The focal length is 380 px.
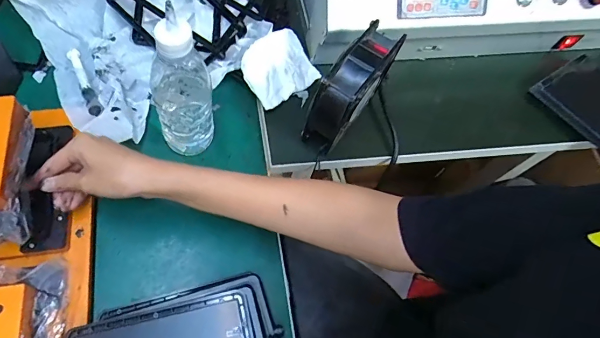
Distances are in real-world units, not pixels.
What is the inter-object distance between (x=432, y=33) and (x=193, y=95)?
0.314m

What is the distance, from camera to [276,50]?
19.62 inches

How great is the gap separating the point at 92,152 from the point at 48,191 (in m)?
0.073

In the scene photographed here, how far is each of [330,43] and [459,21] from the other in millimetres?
158

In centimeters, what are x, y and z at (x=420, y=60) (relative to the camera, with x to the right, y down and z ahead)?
(17.1, -15.7, 57.3)

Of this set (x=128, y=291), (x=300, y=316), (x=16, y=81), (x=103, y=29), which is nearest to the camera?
(x=128, y=291)

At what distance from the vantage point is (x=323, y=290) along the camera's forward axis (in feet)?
1.921

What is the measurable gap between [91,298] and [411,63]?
50.9 cm

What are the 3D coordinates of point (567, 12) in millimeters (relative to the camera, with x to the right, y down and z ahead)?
(330, -198, 520)

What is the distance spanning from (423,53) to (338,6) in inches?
6.50

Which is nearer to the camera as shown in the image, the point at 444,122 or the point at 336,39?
the point at 336,39

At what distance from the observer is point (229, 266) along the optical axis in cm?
41.8

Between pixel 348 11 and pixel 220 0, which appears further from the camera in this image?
pixel 220 0

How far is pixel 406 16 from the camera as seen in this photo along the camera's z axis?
47.9cm

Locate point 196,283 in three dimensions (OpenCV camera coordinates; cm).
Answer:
(-11.3, 12.4, 40.3)

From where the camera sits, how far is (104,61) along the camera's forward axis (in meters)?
0.456

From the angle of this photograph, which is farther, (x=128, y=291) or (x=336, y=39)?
(x=336, y=39)

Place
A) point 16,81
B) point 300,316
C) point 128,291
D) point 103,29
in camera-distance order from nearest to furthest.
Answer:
1. point 128,291
2. point 16,81
3. point 103,29
4. point 300,316

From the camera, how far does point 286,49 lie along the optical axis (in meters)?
0.510

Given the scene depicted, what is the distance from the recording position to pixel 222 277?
41.3 cm

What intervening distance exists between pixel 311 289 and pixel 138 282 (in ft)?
0.912

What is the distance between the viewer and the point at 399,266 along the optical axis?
0.362 metres

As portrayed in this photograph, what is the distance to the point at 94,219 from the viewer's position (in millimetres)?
390
